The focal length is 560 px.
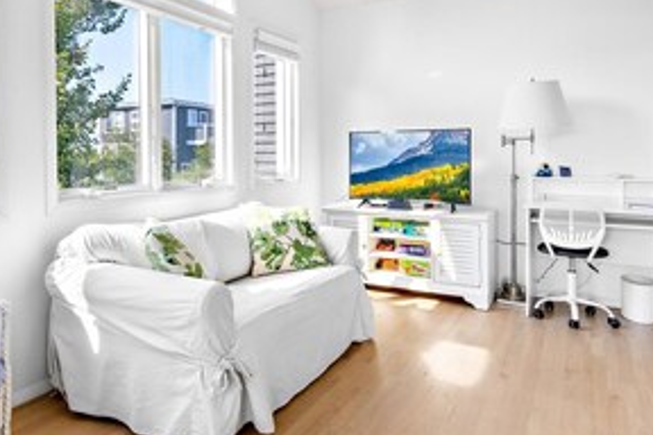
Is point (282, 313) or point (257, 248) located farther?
point (257, 248)

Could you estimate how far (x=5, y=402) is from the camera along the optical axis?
1746mm

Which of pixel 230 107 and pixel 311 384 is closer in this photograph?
pixel 311 384

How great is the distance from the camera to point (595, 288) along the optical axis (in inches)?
176

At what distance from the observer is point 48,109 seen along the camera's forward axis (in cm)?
251

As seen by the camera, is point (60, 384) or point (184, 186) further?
point (184, 186)

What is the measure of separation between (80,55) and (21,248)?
106cm

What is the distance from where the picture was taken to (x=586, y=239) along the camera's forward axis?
387 centimetres

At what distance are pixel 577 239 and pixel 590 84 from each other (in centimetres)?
127

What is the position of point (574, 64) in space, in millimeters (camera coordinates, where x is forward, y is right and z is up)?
(4390, 1828, 1180)

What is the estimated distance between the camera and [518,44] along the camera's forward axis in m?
4.53

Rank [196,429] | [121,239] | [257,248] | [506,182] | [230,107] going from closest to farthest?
[196,429], [121,239], [257,248], [230,107], [506,182]

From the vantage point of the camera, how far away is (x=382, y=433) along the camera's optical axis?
7.91ft

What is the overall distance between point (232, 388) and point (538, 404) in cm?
144

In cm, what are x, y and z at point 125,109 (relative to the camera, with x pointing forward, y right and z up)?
(313, -120, 64)

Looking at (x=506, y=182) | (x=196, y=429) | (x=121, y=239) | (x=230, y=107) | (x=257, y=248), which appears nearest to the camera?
(x=196, y=429)

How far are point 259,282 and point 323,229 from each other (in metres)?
0.63

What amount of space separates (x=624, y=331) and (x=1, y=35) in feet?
13.1

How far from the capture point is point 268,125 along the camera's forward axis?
189 inches

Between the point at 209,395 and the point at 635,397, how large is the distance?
6.58 feet

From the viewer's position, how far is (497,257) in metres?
4.70

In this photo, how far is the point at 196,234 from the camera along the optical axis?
300cm

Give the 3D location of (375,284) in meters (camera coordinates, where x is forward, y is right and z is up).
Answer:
(4.71, 0.35, -0.52)
